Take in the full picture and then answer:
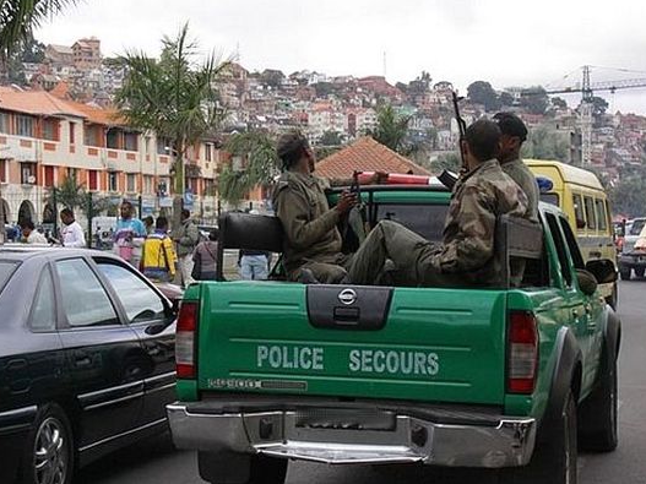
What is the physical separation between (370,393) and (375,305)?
1.35ft

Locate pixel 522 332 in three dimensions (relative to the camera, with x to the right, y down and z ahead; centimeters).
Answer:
(89, 41, 501)

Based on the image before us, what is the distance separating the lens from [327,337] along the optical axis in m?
5.24

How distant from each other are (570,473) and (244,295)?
6.40 feet

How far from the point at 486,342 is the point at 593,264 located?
254 cm

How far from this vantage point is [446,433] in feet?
16.3

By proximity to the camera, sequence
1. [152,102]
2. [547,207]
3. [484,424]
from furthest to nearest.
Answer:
[152,102] → [547,207] → [484,424]

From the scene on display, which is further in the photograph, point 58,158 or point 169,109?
point 58,158

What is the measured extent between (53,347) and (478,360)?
2482 millimetres

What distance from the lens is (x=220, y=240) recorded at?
6.30m

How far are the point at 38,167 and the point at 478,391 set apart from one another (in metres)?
62.5

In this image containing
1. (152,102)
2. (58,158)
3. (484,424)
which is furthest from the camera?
(58,158)

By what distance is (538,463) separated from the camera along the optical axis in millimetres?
5310

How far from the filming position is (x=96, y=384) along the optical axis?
659 cm

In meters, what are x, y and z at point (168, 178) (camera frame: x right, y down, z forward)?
(-10.81, -4.46, 78.30)

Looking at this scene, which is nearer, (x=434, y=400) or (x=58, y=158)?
(x=434, y=400)

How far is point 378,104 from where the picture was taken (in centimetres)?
5084

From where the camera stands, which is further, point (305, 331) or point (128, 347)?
point (128, 347)

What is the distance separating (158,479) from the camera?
285 inches

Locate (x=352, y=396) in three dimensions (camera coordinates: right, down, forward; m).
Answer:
(0.14, 0.72, 5.22)

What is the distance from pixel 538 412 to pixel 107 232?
2492cm

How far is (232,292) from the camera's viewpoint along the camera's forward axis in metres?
5.38

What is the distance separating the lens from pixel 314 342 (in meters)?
5.25
